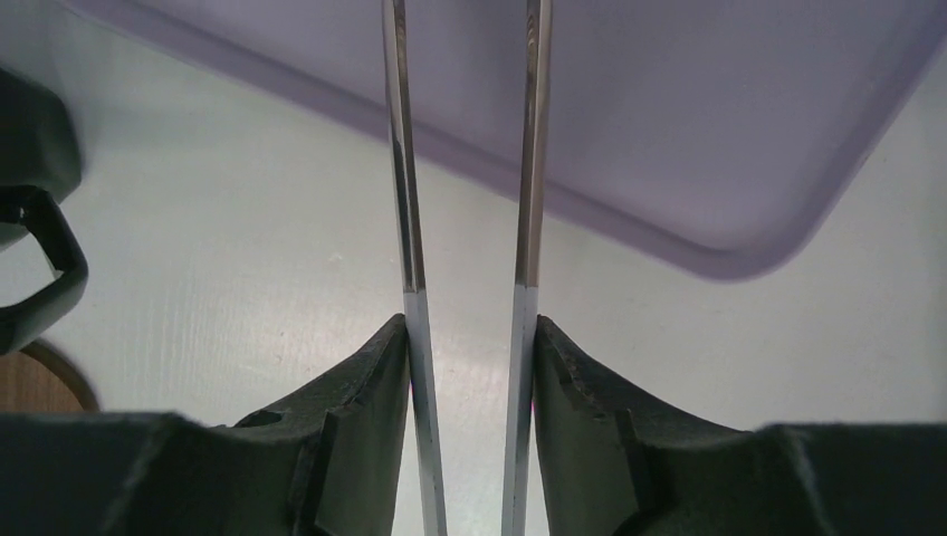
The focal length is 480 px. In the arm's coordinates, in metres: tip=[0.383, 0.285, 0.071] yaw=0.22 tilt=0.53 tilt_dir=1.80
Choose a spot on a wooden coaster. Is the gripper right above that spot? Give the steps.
Wooden coaster: at (44, 385)
Where the gripper would land: (474, 259)
Error right in the image ~ -0.199 m
Error up in the image ~ -0.061 m
Image right, in the arm's axes = (cos(yaw), sin(yaw)) = (cos(0.22), sin(0.22)) = (0.976, 0.218)
Image up, in the arm's axes = (-sin(yaw), cos(yaw)) = (-0.218, 0.976)
Move = error right * image right + error up * image up = -0.199 * (0.976, 0.218) + (-0.061) * (-0.218, 0.976) = (-0.181, -0.103) m
Goal = tip + move = (0.383, 0.285) + (-0.181, -0.103) = (0.202, 0.182) m
Length of the move = sqrt((-0.181)**2 + (-0.103)**2) = 0.208 m
Lined up (within 0.02 m)? 0.208 >= 0.02, so no
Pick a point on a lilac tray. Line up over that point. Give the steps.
Lilac tray: at (728, 99)
Where the gripper would land: (474, 259)
Error right in the image ~ 0.096 m
Error up in the image ~ 0.065 m
Image right, in the arm's axes = (cos(yaw), sin(yaw)) = (cos(0.22), sin(0.22)) = (0.976, 0.218)
Image up, in the arm's axes = (-sin(yaw), cos(yaw)) = (-0.218, 0.976)
Move = error right * image right + error up * image up = 0.096 * (0.976, 0.218) + 0.065 * (-0.218, 0.976) = (0.080, 0.084) m
Goal = tip + move = (0.383, 0.285) + (0.080, 0.084) = (0.463, 0.369) m
Length of the move = sqrt(0.080**2 + 0.084**2) = 0.116 m
Lined up before moving (within 0.02 m)? 0.116 >= 0.02, so no
